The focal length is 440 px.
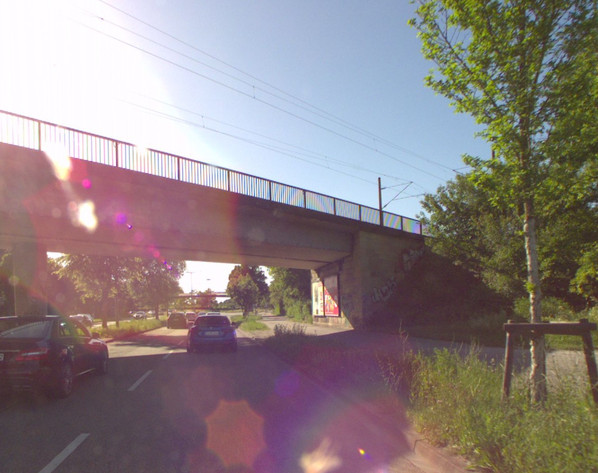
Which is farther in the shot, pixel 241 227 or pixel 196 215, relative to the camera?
pixel 241 227

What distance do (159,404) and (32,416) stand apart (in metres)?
1.94

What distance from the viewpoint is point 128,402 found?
665 centimetres

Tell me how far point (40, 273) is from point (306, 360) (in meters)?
12.3

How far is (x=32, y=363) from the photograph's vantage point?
5.52 meters

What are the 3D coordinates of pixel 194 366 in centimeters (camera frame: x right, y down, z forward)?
(-289, 350, 1162)

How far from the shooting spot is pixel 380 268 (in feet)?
86.2

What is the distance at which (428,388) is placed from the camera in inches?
237

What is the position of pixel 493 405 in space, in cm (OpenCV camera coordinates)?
(185, 164, 461)

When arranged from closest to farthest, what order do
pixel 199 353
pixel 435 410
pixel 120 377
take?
pixel 435 410
pixel 120 377
pixel 199 353

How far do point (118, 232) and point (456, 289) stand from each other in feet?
62.8

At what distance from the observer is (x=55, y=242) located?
17.0 m

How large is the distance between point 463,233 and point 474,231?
50cm

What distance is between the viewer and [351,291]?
27189 millimetres

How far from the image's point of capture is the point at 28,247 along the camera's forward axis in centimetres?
1672

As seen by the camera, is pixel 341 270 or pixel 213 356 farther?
pixel 341 270

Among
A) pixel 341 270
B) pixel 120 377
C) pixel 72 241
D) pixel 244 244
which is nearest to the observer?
pixel 120 377

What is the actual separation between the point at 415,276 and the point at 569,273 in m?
11.6

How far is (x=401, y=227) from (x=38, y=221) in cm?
2183

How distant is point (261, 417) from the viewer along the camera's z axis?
19.8 feet

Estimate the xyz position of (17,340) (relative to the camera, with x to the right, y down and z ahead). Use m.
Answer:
(-4.22, 1.47, 5.82)

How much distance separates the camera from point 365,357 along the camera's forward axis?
10.3 m

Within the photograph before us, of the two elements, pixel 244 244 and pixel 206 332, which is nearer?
pixel 206 332
